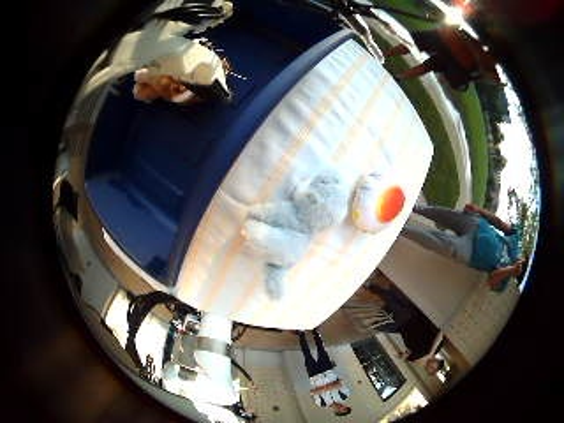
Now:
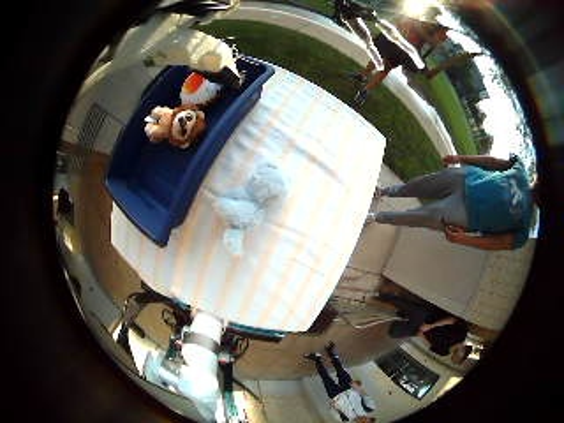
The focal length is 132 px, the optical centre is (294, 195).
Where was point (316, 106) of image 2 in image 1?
[381, 93]
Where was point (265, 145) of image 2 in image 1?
[317, 134]
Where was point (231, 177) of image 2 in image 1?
[266, 176]
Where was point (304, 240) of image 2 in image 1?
[339, 257]
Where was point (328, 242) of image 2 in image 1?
[360, 258]
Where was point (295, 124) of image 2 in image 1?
[357, 111]
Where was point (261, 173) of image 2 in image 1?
[326, 194]
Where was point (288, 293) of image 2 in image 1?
[308, 302]
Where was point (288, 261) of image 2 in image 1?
[317, 277]
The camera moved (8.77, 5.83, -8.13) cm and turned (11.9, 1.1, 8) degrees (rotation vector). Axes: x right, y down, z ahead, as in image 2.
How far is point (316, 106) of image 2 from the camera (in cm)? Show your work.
Match in image 1: (381, 93)
Lens distortion: too large to triangulate
Depth ~ 32.2 cm
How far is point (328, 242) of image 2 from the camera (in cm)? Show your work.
Match in image 1: (360, 258)
Lens distortion: too large to triangulate
Depth ~ 32.6 cm
